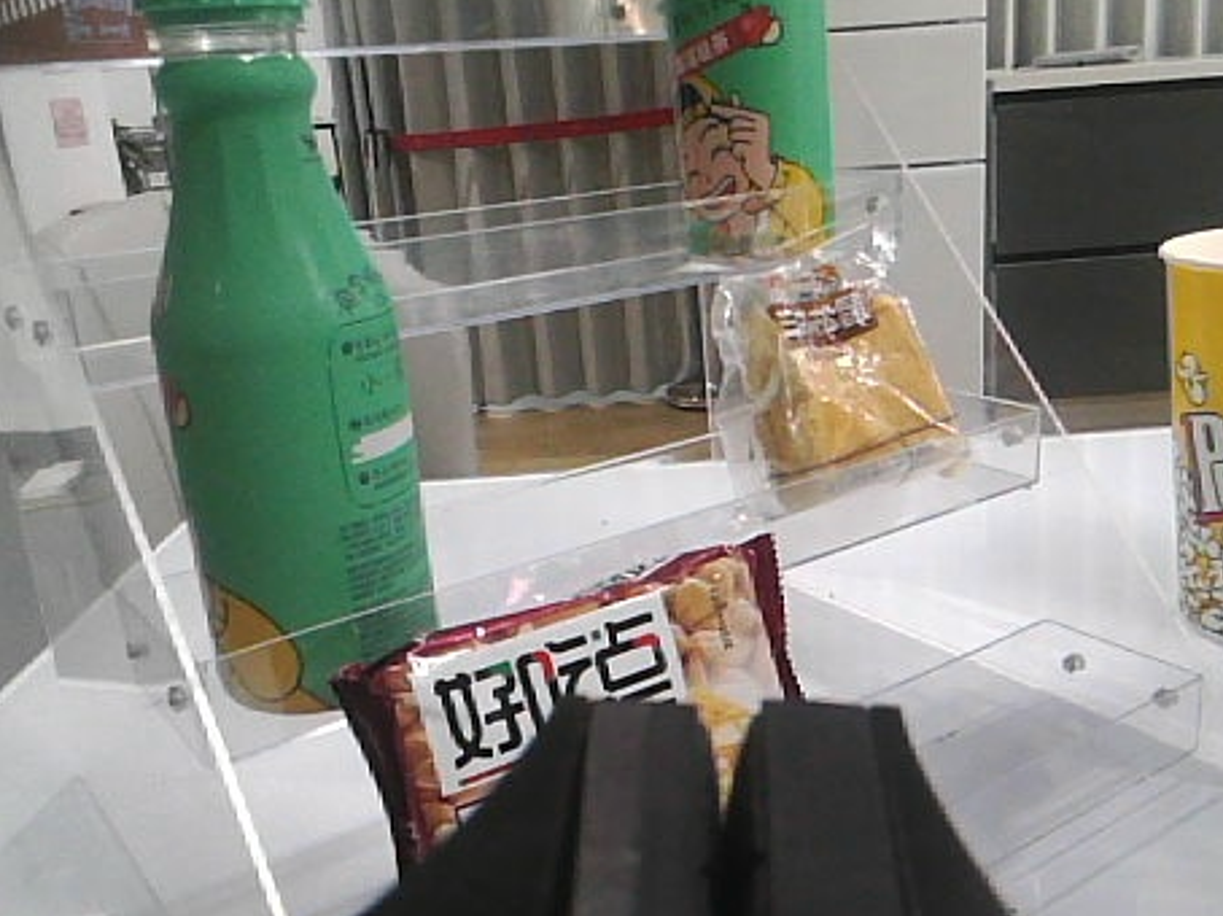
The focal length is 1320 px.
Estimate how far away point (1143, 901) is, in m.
0.436
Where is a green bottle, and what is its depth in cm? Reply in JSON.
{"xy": [284, 370], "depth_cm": 34.9}
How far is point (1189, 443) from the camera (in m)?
0.598
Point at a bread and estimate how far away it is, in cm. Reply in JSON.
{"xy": [841, 373], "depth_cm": 50.6}
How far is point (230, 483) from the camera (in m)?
0.360
